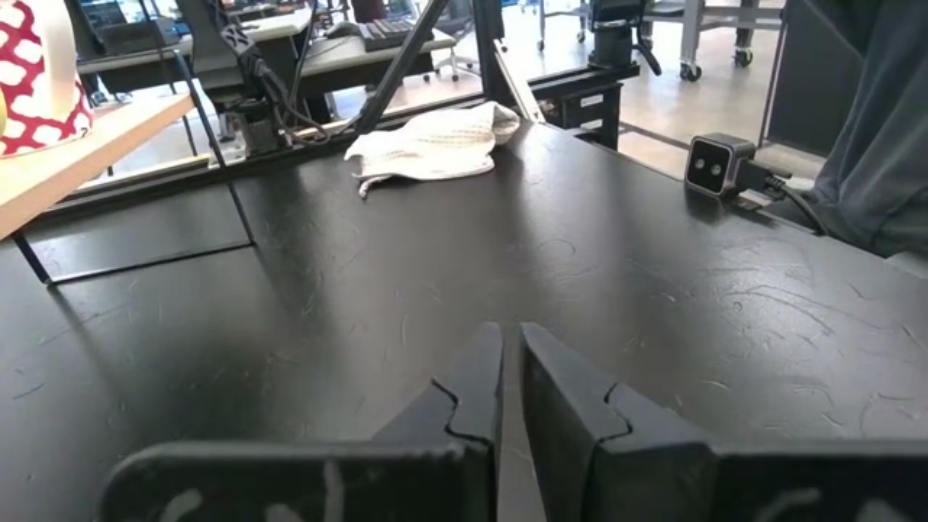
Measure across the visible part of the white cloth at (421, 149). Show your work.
Real span ≈ 19.4 cm
Edge pixels: (361, 161), (514, 131)
Span in the image = sqrt((514 - 361)^2 + (161 - 131)^2) = 156 px
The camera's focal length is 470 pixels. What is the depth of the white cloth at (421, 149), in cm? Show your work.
Distance from the camera = focal length * real span / span in the image = 470 * 19.4 / 156 = 58.4 cm
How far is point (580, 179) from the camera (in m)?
0.492
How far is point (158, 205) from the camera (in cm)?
60.6
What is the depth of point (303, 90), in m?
1.061
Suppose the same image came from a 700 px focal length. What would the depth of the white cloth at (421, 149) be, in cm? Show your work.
Distance from the camera = focal length * real span / span in the image = 700 * 19.4 / 156 = 87.1 cm
